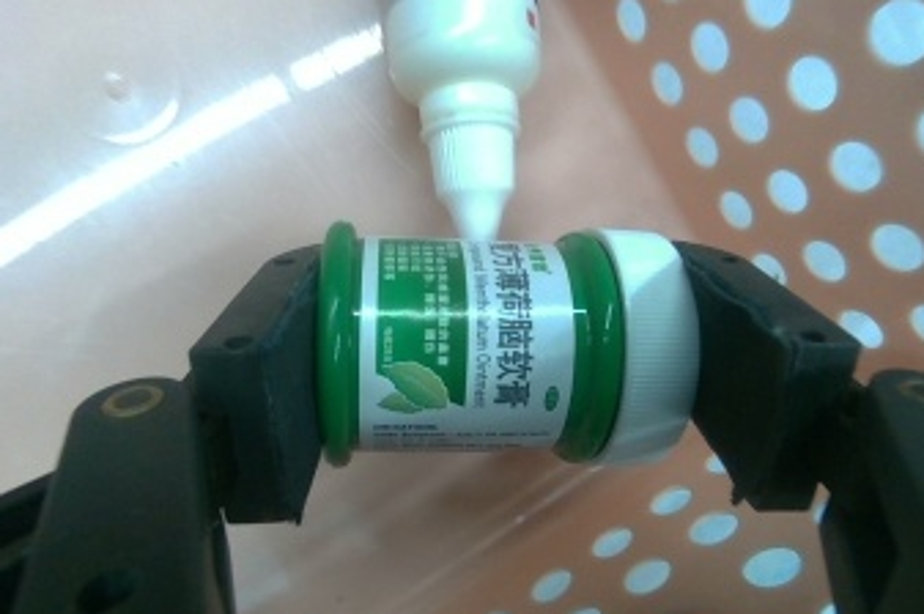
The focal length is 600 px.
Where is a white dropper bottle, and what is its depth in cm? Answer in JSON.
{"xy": [462, 42], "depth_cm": 10.8}
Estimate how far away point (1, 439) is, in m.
0.12
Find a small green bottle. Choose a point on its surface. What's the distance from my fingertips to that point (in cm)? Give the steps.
Where the fingertips would meet: pixel (498, 301), depth ≈ 10.8 cm
Small green bottle: pixel (503, 346), depth ≈ 7.7 cm
Forward = object depth - fingertip depth = 7.7 - 10.8 = -3.1 cm
Right of the fingertips ≈ -0.1 cm
Down from the fingertips ≈ 0.7 cm
Straight-line distance = √(forward² + right² + down²) = √((-3.1)² + (-0.1)² + 0.7²) = 3.2 cm
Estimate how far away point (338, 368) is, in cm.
7.7
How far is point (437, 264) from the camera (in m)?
0.08
